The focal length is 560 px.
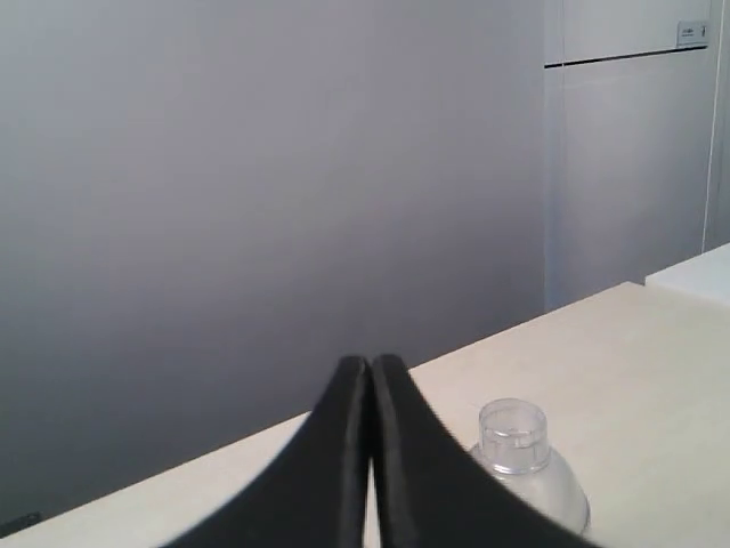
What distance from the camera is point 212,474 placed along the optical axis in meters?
0.643

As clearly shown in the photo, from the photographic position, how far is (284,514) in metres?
0.063

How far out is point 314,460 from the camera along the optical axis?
0.247ft

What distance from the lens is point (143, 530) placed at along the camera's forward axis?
1.870 ft

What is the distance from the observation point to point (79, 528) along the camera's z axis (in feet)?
1.911

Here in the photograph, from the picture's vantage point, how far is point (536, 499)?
301 mm
